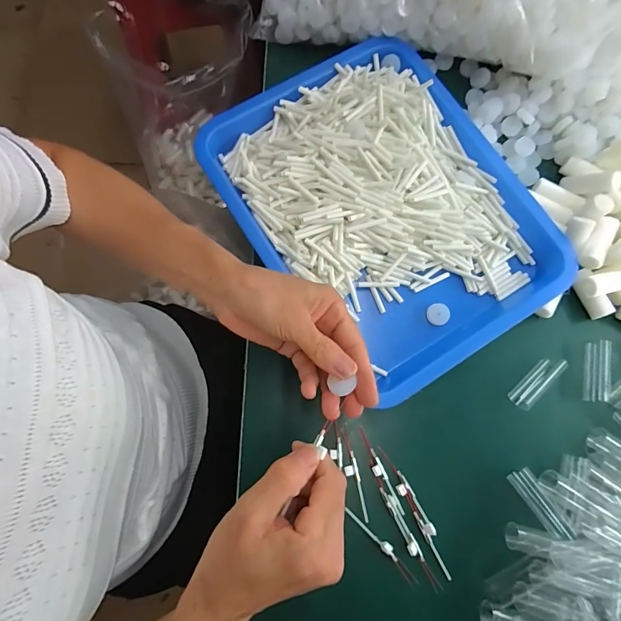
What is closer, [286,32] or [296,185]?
[296,185]

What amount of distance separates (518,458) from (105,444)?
34.8cm

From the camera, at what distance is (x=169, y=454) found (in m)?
0.39

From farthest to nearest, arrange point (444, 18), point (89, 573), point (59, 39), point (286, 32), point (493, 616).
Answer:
point (59, 39)
point (286, 32)
point (444, 18)
point (493, 616)
point (89, 573)

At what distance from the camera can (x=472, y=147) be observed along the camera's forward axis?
1.293ft

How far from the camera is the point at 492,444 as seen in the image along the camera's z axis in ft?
1.18

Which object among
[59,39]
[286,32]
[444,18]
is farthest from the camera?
[59,39]

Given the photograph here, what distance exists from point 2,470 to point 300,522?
0.540 feet

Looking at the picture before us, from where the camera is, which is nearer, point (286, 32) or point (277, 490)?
point (277, 490)

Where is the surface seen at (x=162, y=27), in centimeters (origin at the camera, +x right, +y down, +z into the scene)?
(-31.5, -60.1, 80.4)

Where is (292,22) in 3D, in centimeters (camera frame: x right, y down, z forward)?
(-2.0, -31.3, 41.2)

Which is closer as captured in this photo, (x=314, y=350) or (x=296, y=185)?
(x=314, y=350)

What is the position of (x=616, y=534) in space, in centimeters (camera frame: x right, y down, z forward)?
(24.4, 17.8, 30.1)

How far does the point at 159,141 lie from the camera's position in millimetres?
943

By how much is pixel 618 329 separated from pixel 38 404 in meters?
0.49

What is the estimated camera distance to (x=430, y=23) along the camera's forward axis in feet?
1.29

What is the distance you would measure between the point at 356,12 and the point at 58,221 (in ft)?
1.17

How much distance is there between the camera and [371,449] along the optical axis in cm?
34.5

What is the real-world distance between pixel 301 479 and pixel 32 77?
1958 millimetres

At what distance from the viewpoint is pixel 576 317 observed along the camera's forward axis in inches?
15.09

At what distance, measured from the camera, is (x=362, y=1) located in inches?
15.02

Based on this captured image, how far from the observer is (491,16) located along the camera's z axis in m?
0.36

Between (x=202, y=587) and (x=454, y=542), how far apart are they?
0.712 feet
